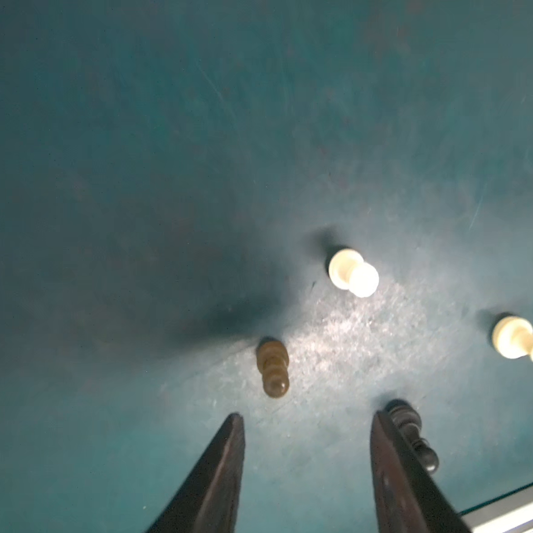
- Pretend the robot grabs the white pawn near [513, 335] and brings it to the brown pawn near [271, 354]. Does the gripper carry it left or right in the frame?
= left
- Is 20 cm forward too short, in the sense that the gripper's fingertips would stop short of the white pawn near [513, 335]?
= no
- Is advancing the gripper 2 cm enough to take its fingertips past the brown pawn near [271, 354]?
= no
